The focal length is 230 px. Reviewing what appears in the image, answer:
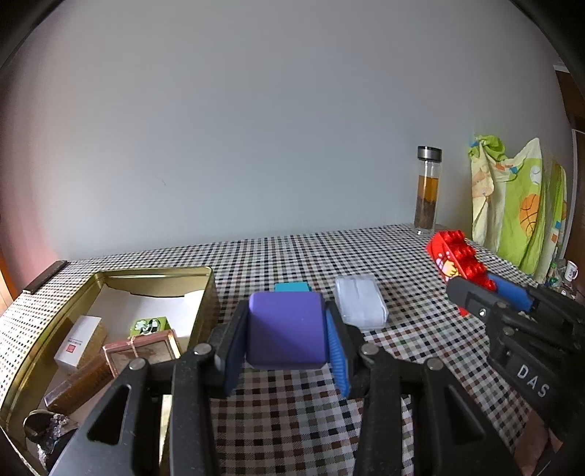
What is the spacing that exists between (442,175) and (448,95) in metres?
0.260

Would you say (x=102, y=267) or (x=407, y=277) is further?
(x=102, y=267)

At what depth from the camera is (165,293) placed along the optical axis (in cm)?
26.5

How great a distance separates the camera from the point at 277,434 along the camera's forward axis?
12.3cm

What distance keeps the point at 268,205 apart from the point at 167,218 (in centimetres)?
22.4

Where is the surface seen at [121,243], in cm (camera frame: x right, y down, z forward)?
(-39.5, -1.6, 43.2)

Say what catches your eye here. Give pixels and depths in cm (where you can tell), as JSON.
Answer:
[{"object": "purple block", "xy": [286, 335], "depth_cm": 10.0}, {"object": "metal cap", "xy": [429, 153], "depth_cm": 39.5}, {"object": "clear plastic case", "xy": [360, 304]}, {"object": "open gold tin", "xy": [210, 289], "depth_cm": 22.8}, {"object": "red brick", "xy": [457, 258], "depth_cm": 12.0}]

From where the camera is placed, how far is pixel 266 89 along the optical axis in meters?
0.362

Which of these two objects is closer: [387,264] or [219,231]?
[387,264]

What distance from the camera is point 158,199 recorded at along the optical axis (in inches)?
16.32

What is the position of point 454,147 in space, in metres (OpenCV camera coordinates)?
(0.495, -0.304, 0.467)

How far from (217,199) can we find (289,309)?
385mm

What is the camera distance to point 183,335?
0.686ft

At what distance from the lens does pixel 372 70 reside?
14.29 inches

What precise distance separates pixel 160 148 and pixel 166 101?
0.102m

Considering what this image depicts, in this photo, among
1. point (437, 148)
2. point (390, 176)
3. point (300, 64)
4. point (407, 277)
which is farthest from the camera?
point (390, 176)

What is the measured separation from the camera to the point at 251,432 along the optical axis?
12.3cm

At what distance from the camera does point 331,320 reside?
0.099 m
